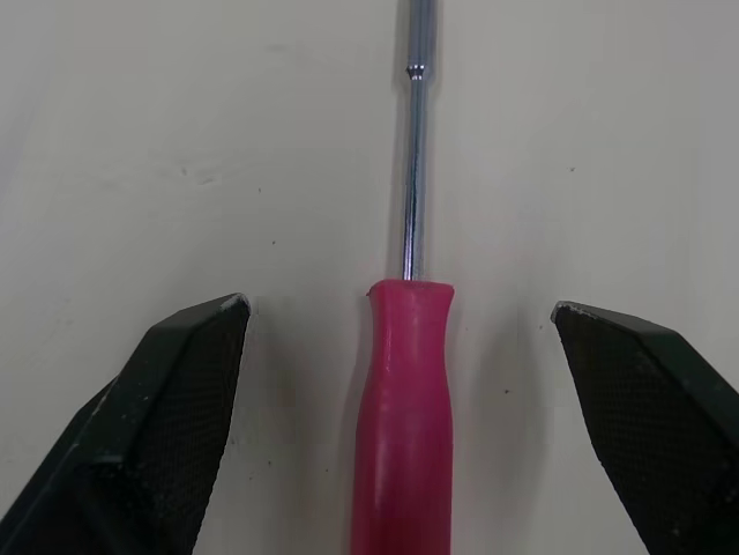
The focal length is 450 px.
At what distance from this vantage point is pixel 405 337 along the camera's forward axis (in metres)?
0.096

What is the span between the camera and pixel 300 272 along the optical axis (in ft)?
0.361

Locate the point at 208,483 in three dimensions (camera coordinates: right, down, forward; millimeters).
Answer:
(-27, 34, 76)

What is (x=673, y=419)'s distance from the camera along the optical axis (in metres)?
0.064

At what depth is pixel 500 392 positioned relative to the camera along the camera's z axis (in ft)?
0.364

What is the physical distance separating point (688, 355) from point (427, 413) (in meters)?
0.048

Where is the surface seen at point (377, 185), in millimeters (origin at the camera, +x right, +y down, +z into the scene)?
(2, -25, 116)

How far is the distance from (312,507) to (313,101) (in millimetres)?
99

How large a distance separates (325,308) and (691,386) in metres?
0.074

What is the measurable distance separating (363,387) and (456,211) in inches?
2.01

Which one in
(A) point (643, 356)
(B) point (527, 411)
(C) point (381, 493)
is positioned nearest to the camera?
(A) point (643, 356)

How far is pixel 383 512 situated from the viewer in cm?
8.8

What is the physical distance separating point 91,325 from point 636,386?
111 millimetres

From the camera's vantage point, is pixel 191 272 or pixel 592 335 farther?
pixel 191 272

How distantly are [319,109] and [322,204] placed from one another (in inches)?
1.02

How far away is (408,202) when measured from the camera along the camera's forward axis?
116mm

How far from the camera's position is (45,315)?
0.101 m

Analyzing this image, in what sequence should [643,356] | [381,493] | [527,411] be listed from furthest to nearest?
1. [527,411]
2. [381,493]
3. [643,356]

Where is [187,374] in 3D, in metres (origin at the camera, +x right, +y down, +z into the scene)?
(-0.028, 0.014, 0.068)

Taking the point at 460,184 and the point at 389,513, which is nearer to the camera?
the point at 389,513

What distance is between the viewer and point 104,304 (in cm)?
10.3

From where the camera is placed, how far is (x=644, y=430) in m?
0.070
